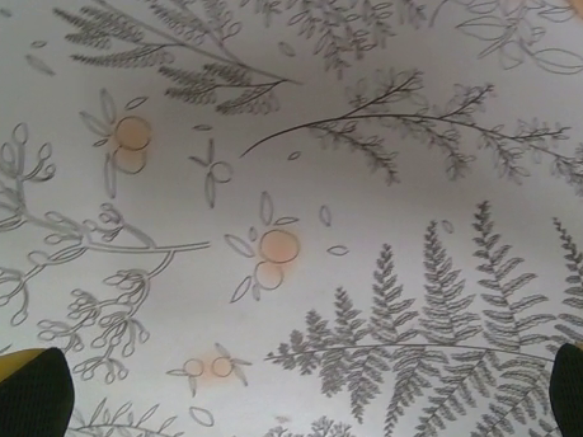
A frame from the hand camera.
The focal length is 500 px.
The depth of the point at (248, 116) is 15.6 cm.
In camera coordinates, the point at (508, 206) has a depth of 17.1 cm.
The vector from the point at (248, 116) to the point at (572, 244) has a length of 12.4 cm.
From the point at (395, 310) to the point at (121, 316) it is 9.0 cm.
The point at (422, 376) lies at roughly 17.4 cm from the camera.
